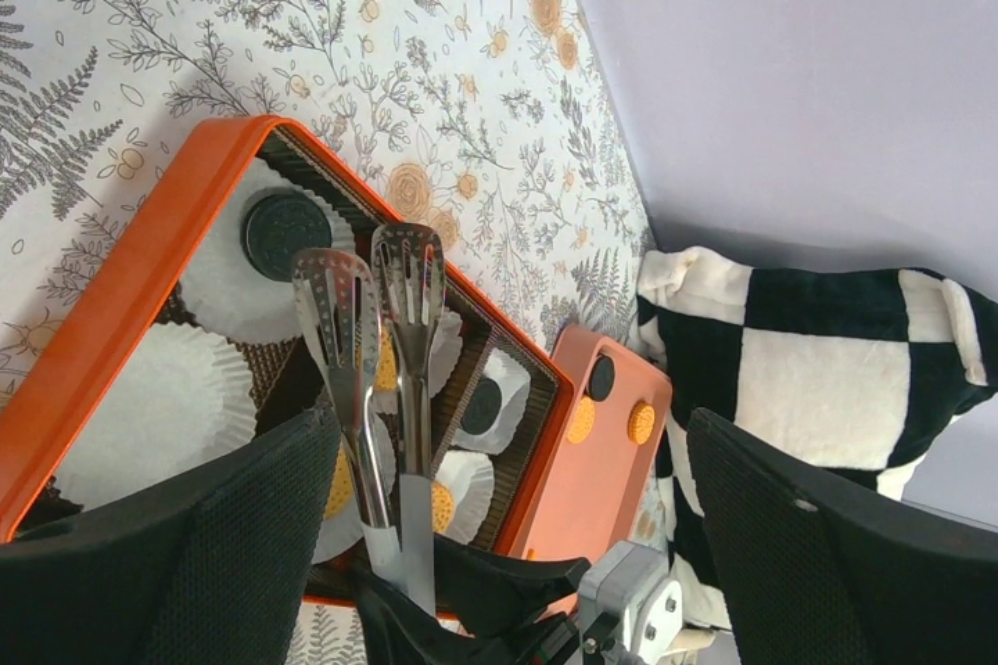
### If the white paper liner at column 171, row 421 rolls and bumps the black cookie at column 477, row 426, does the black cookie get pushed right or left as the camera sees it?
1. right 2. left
1. right

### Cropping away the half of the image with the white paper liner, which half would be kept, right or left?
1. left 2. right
2. right

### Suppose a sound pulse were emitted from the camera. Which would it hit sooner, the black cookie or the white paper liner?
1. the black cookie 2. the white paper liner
2. the white paper liner

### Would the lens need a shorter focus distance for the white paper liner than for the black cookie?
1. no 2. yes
2. yes

